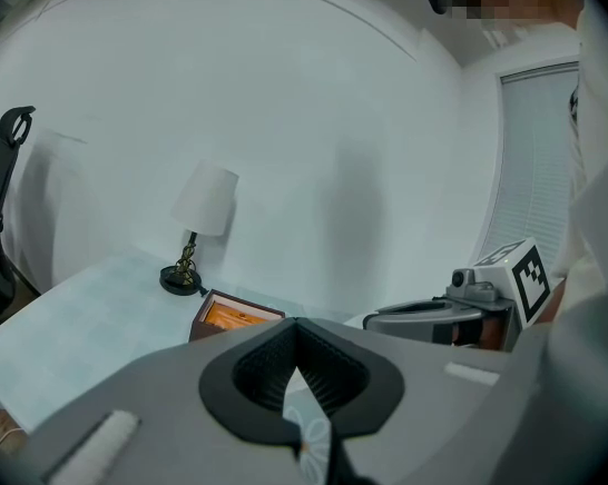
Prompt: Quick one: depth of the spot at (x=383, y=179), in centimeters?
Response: 66.7

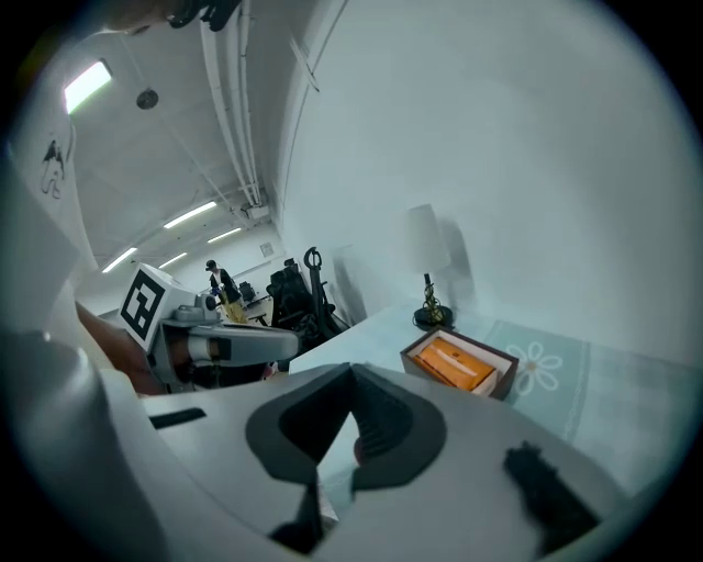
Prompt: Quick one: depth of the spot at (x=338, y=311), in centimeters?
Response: 218.8

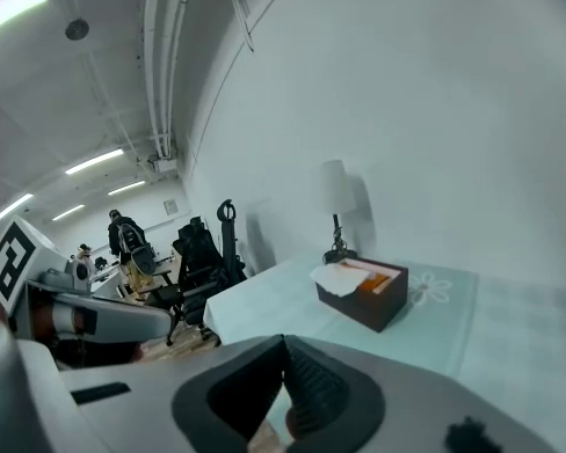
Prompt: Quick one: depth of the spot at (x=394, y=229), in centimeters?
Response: 56.2

